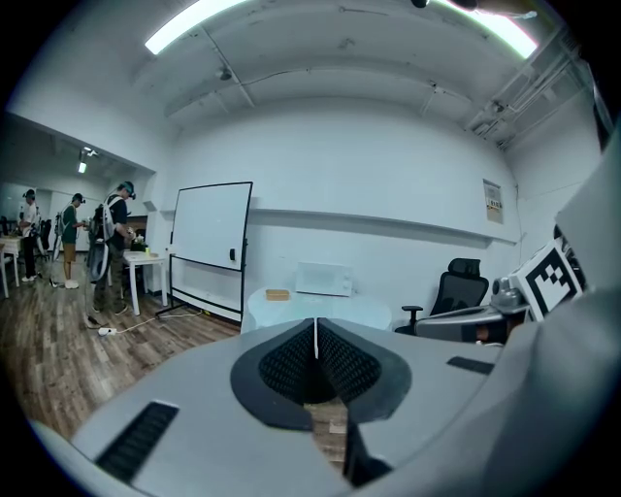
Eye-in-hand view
Question: Estimate the distance between the camera and the tan box at [278, 293]. A rough figure will do. Write numbers in words.
Answer: Ninety-eight centimetres.

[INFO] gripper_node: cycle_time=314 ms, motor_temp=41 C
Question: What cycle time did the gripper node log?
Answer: The gripper node logged a cycle time of 314 ms.

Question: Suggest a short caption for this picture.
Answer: Gripper's view of a bright workroom

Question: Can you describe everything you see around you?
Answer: I'm in a white-walled room with a wood-look floor and bright strip lights, with my gripper filling the foreground. Ahead there is a table with a white appliance and a small tan item on it, with a whiteboard on a stand to the left and a black office chair to the right. Further left, several people are standing near white tables, and on the right there is a black-and-white square marker.

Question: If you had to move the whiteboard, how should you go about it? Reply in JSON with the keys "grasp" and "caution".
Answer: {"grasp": "hold the dark frame or stand rather than the writing surface", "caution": "move it slowly, keep it upright and watch for the cable on the floor nearby"}

